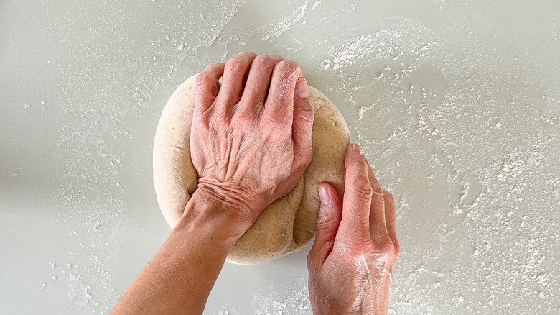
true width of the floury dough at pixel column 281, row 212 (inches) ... 7.3
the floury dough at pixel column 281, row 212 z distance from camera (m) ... 0.446
